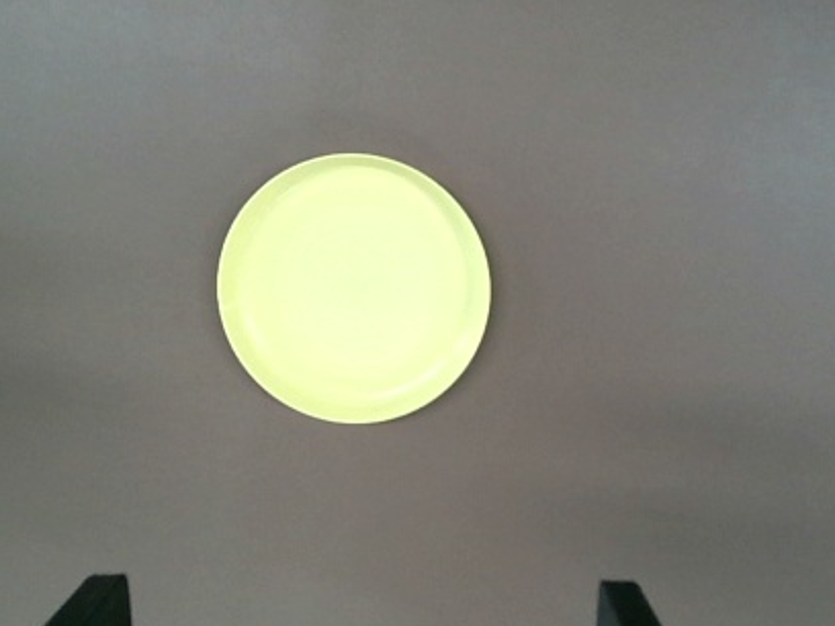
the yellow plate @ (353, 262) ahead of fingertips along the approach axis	39 cm
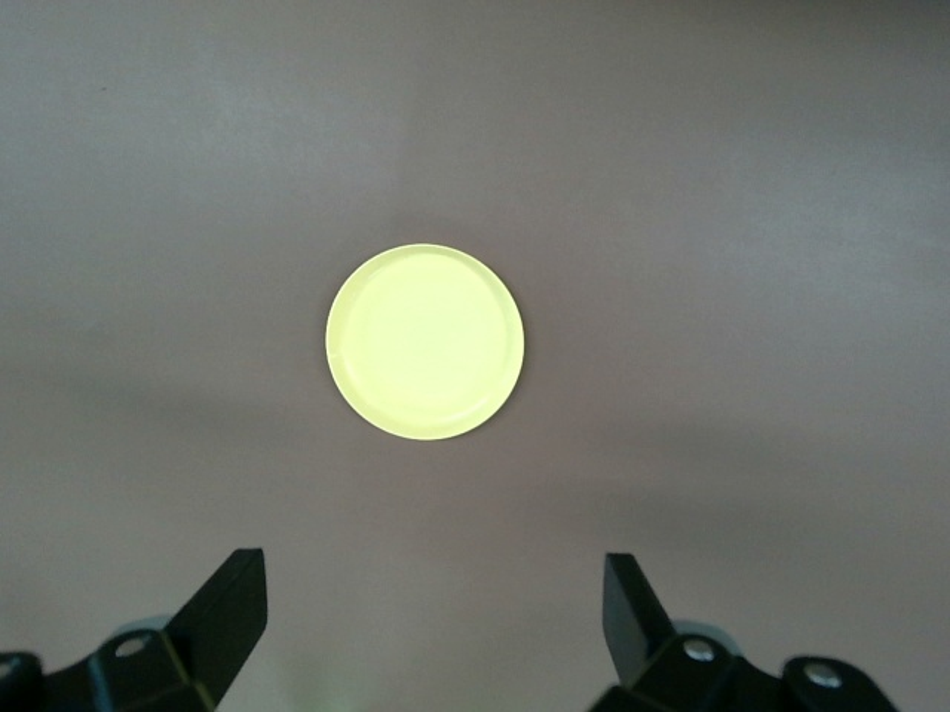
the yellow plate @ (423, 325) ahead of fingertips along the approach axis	39 cm
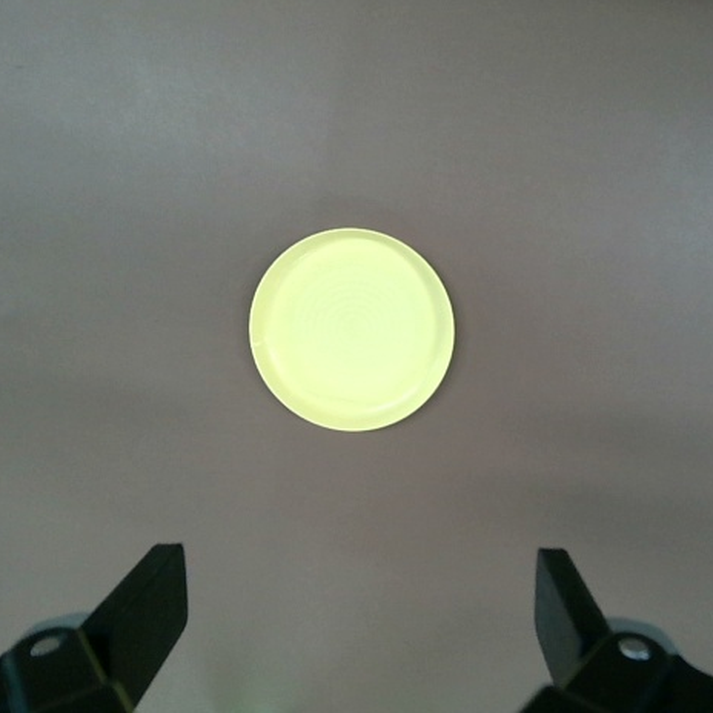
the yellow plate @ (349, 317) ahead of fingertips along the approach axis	39 cm
